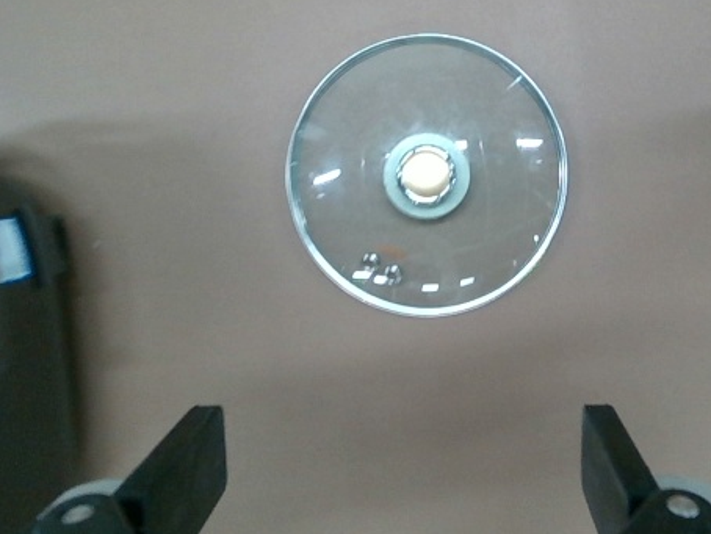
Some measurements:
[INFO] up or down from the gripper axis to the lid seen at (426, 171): up
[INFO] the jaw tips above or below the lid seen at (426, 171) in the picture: below
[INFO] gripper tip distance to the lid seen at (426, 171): 320 mm
